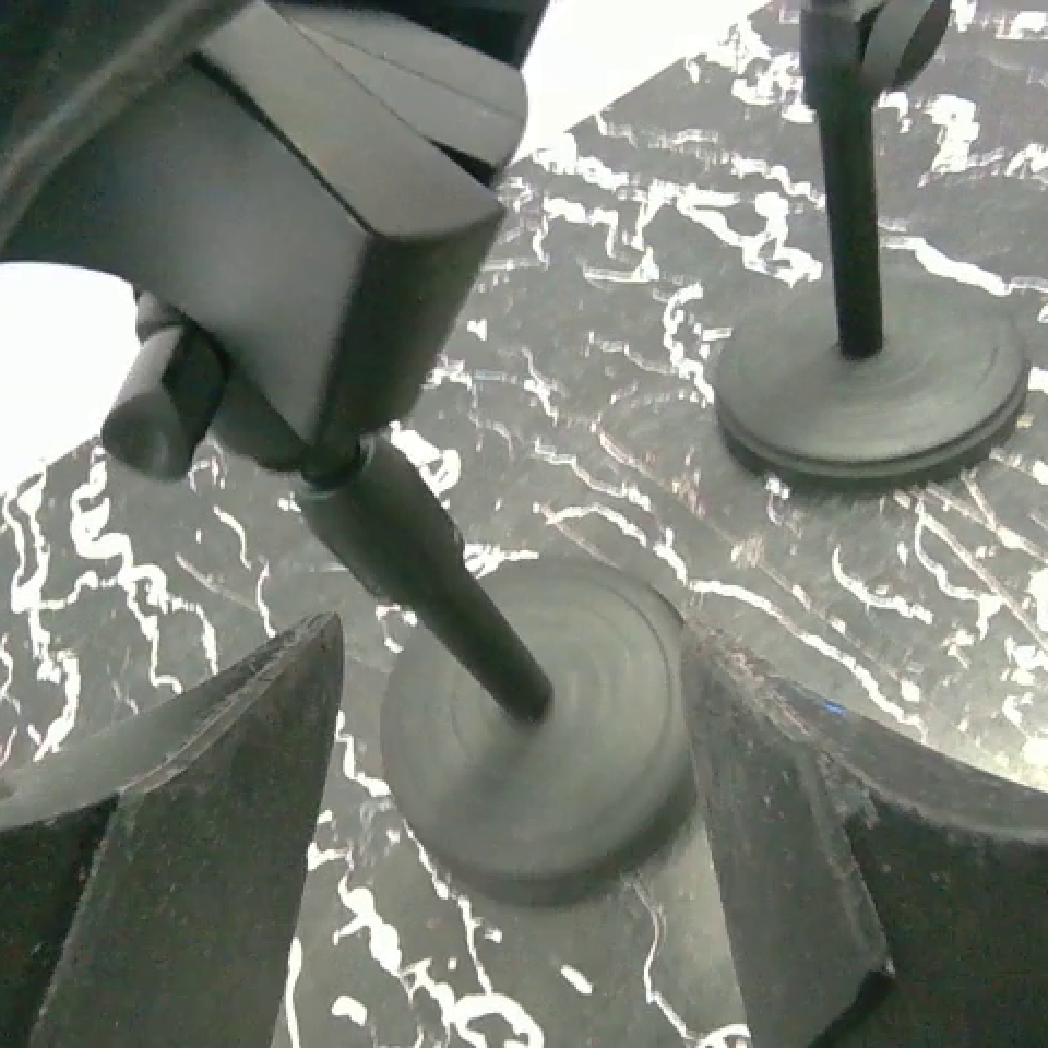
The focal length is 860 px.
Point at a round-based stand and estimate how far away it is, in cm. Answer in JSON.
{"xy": [913, 413], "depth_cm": 30.1}
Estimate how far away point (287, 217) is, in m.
0.092
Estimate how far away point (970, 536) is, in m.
0.284
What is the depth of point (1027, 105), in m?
0.419
